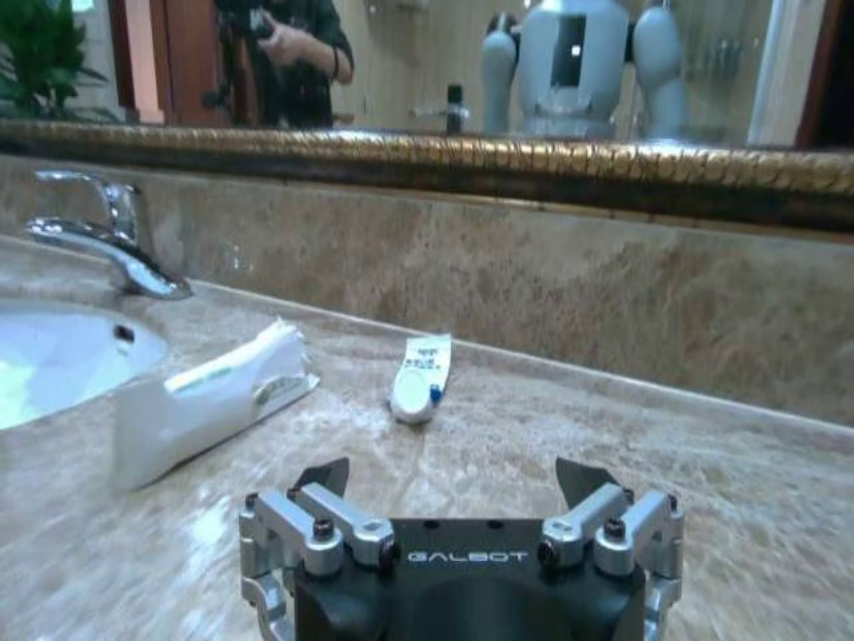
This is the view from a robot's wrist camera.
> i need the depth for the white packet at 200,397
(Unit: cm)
29.7 cm.
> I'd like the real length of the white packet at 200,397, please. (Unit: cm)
15.3 cm.
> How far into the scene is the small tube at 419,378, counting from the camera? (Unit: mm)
350 mm.
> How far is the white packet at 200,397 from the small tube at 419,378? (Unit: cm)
15.8 cm.
